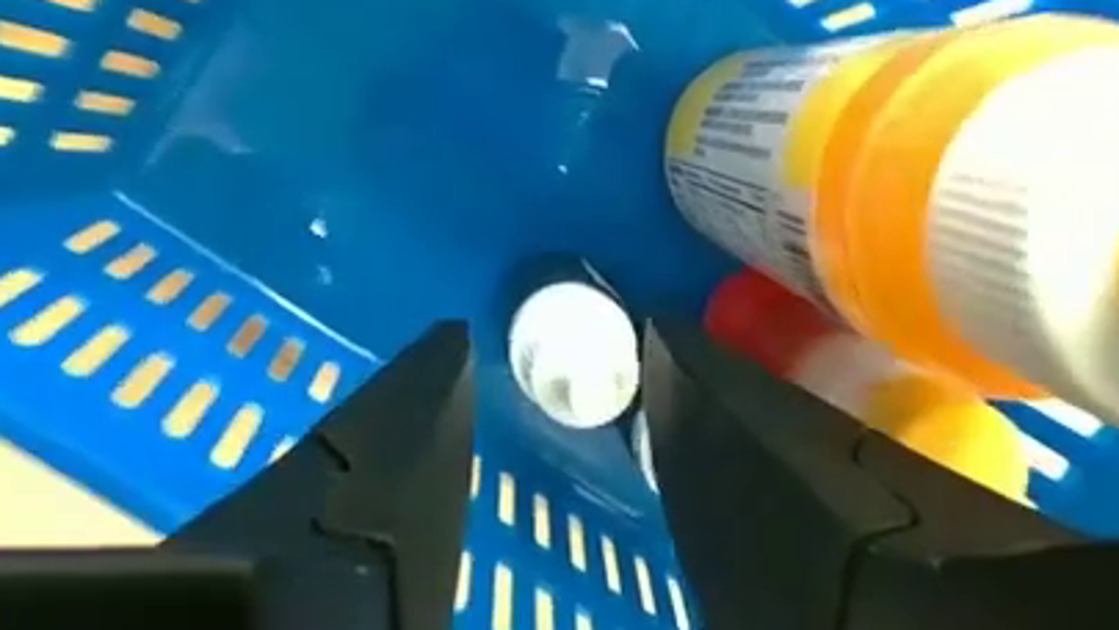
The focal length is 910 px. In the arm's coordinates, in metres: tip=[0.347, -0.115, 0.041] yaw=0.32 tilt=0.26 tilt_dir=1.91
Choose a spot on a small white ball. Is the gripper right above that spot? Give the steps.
Small white ball: at (573, 355)
Going straight down, the gripper lands at: (572, 348)
Offset right in the image ≈ 0.000 m
Offset up in the image ≈ -0.001 m
Image right, in the arm's axes = (cos(yaw), sin(yaw)) = (cos(0.32), sin(0.32)) = (0.949, 0.315)
Image up, in the arm's axes = (-sin(yaw), cos(yaw)) = (-0.315, 0.949)
Move = offset right * image right + offset up * image up = 0.000 * (0.949, 0.315) + (-0.001) * (-0.315, 0.949) = (0.000, -0.001) m
New position = tip + move = (0.347, -0.115) + (0.000, -0.001) = (0.347, -0.116) m
Distance to move = sqrt(0.000^2 + (-0.001)^2) = 0.001 m
Lined up (within 0.02 m)? 0.001 < 0.02, so yes
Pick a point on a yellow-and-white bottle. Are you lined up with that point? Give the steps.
Yellow-and-white bottle: at (913, 233)
Going straight down, the gripper lands at: (572, 348)
Offset right in the image ≈ 0.026 m
Offset up in the image ≈ 0.020 m
Image right, in the arm's axes = (cos(yaw), sin(yaw)) = (cos(0.32), sin(0.32)) = (0.949, 0.315)
Image up, in the arm's axes = (-sin(yaw), cos(yaw)) = (-0.315, 0.949)
Move = offset right * image right + offset up * image up = 0.026 * (0.949, 0.315) + 0.020 * (-0.315, 0.949) = (0.018, 0.027) m
New position = tip + move = (0.347, -0.115) + (0.018, 0.027) = (0.365, -0.088) m
Distance to move = sqrt(0.018^2 + 0.027^2) = 0.032 m
Lined up (within 0.02 m)? 0.032 >= 0.02, so no
